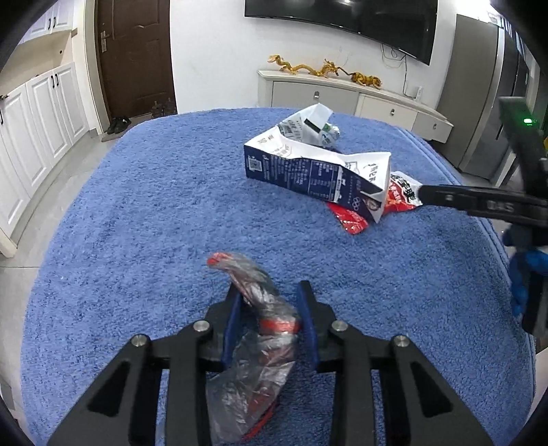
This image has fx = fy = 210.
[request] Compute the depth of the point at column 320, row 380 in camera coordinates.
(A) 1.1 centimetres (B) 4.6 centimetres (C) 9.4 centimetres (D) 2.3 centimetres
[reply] C
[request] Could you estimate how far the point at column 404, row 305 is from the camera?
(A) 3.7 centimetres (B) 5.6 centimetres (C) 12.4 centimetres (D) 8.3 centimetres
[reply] C
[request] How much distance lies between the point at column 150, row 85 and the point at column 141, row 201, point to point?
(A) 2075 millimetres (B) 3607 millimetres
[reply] A
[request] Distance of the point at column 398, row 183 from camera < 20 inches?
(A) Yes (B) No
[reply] A
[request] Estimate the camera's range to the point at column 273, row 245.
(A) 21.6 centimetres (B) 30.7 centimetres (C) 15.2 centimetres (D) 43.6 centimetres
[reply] C
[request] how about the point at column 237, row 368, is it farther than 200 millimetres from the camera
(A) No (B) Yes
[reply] A
